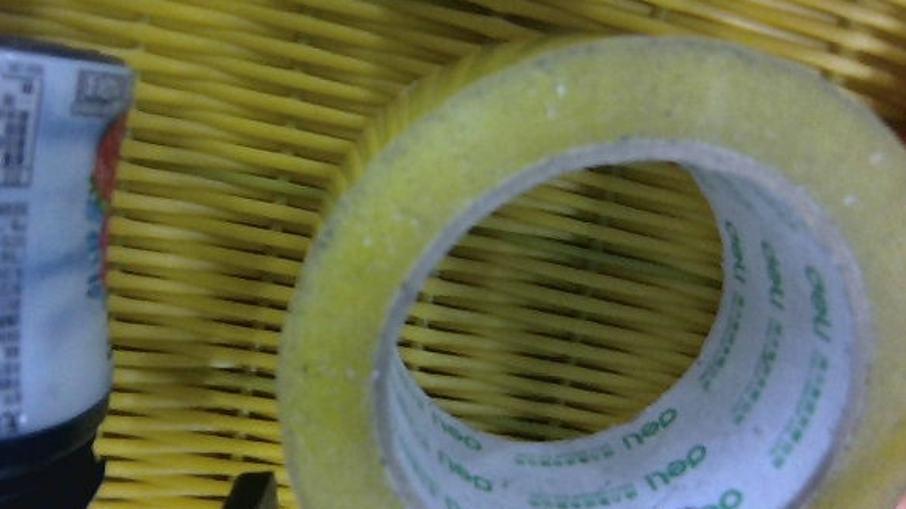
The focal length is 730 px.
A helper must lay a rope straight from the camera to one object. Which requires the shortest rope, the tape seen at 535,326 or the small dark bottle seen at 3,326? The small dark bottle.
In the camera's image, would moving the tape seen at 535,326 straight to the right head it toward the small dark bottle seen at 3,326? No.
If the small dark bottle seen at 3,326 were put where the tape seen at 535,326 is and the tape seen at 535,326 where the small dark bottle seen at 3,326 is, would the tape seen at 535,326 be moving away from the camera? No.
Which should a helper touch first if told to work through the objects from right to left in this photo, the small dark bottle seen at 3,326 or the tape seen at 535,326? The tape.
